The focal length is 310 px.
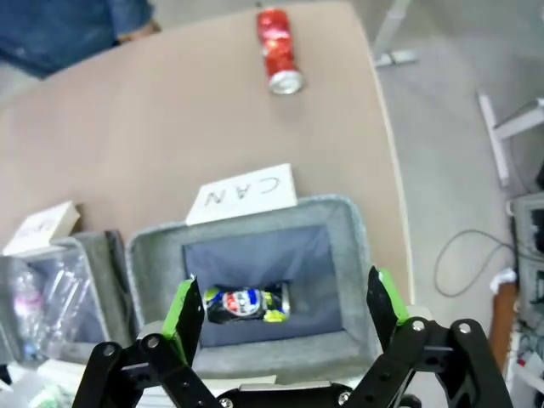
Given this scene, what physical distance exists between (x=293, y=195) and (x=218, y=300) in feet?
0.487

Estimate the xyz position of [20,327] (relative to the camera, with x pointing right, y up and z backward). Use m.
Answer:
(-0.448, -0.209, -0.407)

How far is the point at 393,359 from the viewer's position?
0.081 meters

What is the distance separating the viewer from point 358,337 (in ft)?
1.096

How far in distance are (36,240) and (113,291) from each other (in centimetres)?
15.0

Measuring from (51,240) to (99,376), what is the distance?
366 millimetres

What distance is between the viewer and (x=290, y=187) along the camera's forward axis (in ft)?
1.036

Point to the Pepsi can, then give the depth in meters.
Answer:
[246, 303], 0.339 meters

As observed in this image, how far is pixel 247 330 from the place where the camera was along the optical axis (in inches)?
14.44

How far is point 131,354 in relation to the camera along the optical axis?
0.096 m

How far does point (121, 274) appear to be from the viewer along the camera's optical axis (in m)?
0.388

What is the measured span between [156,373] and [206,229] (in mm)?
287

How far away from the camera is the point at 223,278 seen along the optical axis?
37.7 cm

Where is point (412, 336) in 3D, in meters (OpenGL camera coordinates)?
(0.048, -0.040, -0.089)

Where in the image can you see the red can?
(279,49)

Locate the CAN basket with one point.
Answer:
[349,246]

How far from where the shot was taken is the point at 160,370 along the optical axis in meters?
0.085
